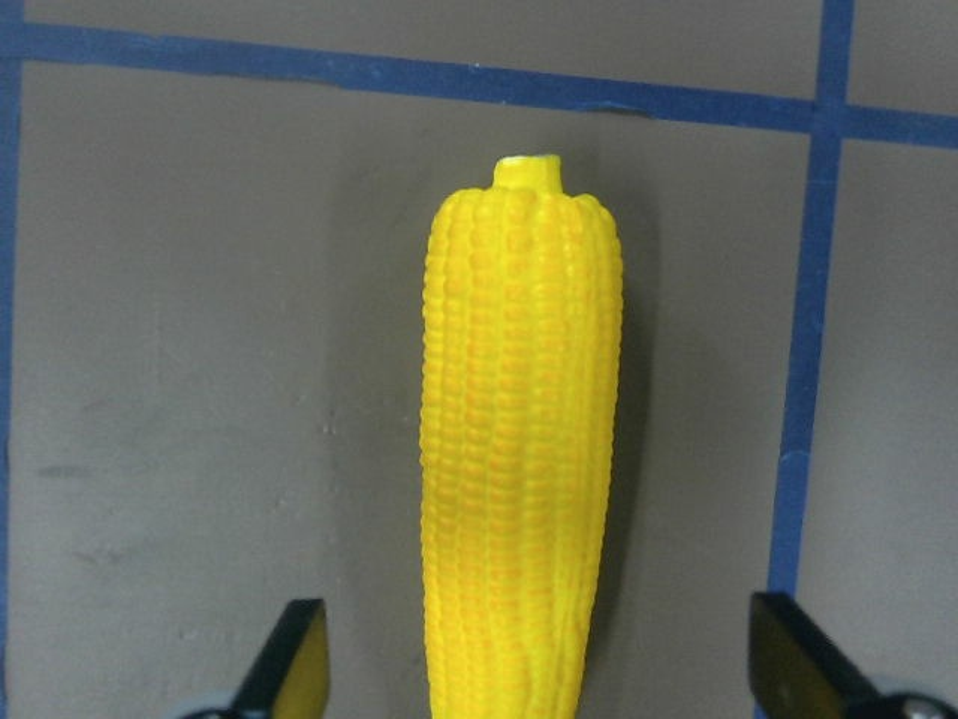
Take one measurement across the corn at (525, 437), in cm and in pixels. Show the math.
Physical size ≈ 4.7 cm
Endpoints: (420, 435), (610, 440)
Size in pixels = √((610 − 420)² + (440 − 435)²) = 190 px
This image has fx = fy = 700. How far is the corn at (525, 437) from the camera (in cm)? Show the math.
Depth = focal length × physical size / size in pixels = 700 × 4.7 / 190 = 17.3 cm
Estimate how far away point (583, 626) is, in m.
0.18
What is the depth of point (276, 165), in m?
0.19
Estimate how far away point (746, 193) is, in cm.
20.5
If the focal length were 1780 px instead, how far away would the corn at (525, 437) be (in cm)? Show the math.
Depth = focal length × physical size / size in pixels = 1780 × 4.7 / 190 = 44.0 cm
